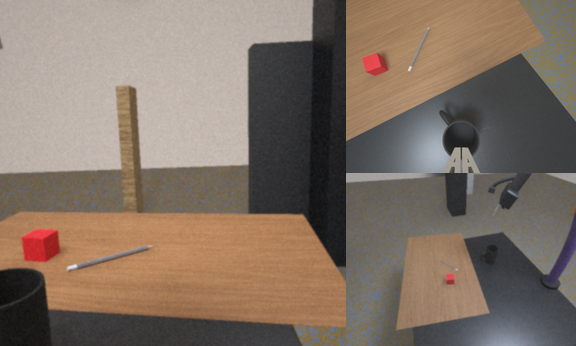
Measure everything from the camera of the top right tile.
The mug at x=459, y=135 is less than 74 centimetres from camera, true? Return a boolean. True
